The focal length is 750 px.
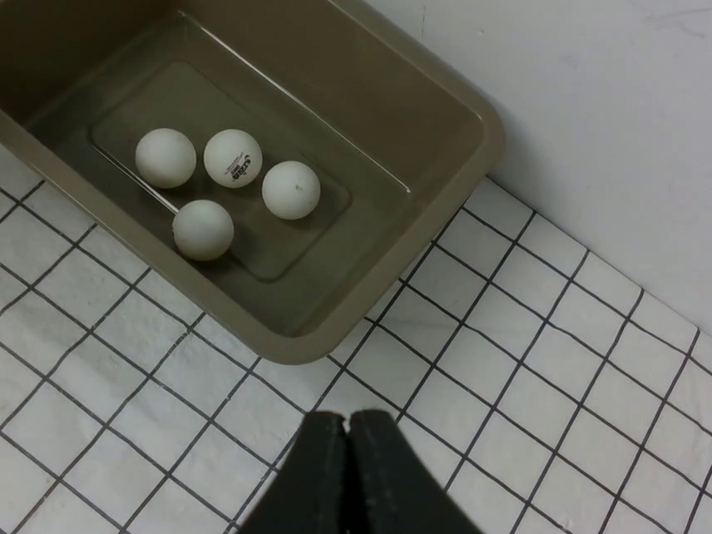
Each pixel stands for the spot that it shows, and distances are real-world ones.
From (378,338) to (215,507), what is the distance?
0.152 meters

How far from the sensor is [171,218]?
1.692 ft

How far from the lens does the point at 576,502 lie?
0.495 m

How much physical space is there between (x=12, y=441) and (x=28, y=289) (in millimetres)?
97

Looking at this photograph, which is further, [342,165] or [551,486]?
[342,165]

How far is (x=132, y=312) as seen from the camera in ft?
1.594

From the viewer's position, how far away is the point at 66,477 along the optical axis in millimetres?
437

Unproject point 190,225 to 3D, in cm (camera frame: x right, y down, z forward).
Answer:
(-10.7, -2.7, 48.3)

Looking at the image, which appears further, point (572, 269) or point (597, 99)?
point (572, 269)

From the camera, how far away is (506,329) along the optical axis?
1.759ft

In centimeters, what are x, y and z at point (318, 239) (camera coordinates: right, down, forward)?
(-2.6, -2.0, 53.4)

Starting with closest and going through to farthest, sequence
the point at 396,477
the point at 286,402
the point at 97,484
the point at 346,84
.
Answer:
the point at 396,477 → the point at 97,484 → the point at 286,402 → the point at 346,84

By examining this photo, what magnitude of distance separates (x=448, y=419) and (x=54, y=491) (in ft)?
0.813

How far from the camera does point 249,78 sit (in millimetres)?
578

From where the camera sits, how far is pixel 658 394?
53.9 centimetres

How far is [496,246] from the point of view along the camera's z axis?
0.563m

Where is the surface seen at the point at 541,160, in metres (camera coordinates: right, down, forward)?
(0.130, -0.076, 0.541)

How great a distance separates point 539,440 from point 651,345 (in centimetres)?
11.8

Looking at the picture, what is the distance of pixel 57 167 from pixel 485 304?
0.980 feet

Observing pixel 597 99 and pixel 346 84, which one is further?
pixel 346 84

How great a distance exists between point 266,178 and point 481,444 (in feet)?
0.750

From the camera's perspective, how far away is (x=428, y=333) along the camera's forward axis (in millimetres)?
523

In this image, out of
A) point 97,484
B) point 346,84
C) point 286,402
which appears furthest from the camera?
point 346,84
